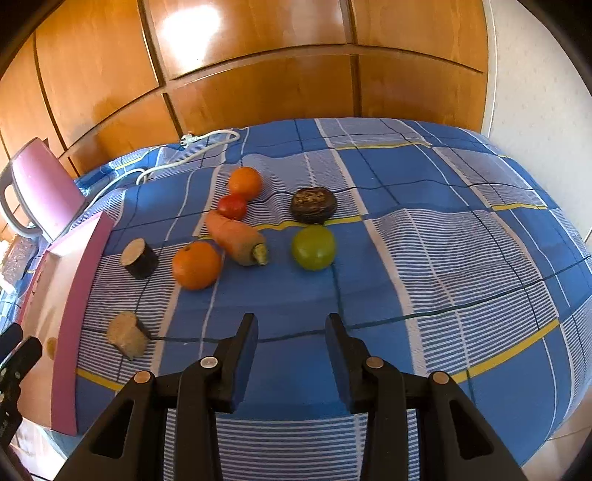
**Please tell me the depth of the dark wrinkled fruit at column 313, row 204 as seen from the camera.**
19.5 cm

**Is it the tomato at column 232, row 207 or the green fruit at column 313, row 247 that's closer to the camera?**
the green fruit

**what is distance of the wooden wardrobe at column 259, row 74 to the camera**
33.5 cm

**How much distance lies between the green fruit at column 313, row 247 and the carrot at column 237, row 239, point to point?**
5.9 cm

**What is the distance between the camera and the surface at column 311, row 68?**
33.0 cm

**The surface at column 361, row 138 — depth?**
31.5 cm

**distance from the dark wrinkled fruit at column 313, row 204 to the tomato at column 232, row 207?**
8.0 cm

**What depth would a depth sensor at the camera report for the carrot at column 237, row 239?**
17.1 cm

